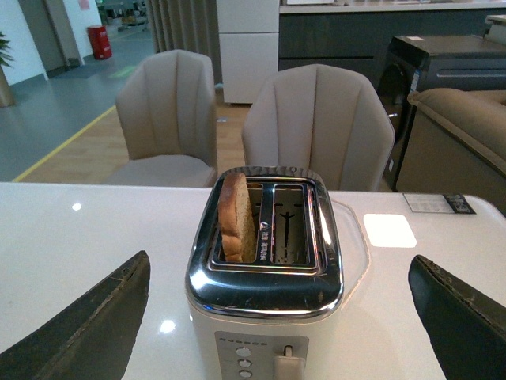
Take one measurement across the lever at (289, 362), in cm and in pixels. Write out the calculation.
Physical span ≈ 2.8 cm
Edges: (274, 362), (304, 362)
Apparent span = 304 − 274 = 30 px
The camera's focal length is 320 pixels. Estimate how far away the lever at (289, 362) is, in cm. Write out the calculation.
Distance from the camera = focal length × physical span ÷ apparent span = 320 × 2.8 ÷ 30 = 29.9 cm
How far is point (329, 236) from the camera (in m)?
0.344
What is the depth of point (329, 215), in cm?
37.6
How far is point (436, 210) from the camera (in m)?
0.689
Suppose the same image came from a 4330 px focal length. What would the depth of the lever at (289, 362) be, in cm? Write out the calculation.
Distance from the camera = focal length × physical span ÷ apparent span = 4330 × 2.8 ÷ 30 = 404.1 cm
